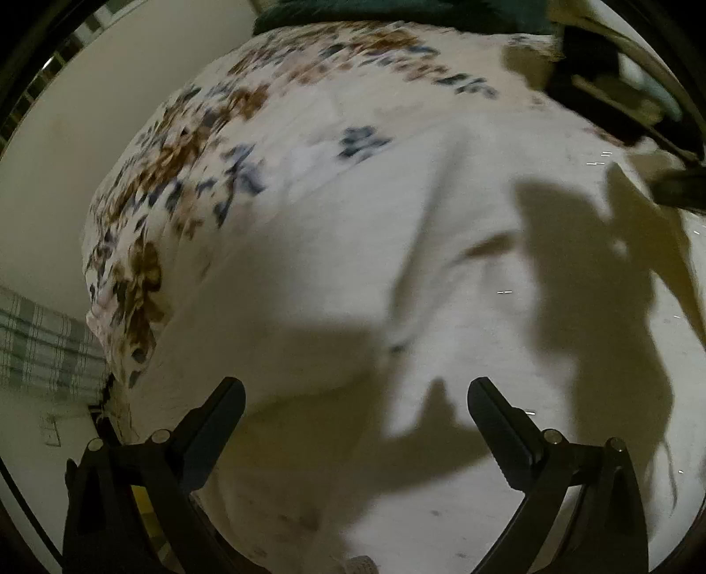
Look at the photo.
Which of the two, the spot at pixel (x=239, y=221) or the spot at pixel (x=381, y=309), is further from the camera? The spot at pixel (x=239, y=221).
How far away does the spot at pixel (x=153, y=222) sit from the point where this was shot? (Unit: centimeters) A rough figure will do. Around 26 cm.
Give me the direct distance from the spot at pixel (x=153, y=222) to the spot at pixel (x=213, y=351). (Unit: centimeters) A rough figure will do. Around 22 cm.
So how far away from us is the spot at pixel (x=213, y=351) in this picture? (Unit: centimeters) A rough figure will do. Around 18 cm.
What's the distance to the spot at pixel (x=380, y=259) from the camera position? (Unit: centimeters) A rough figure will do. Around 17 cm.
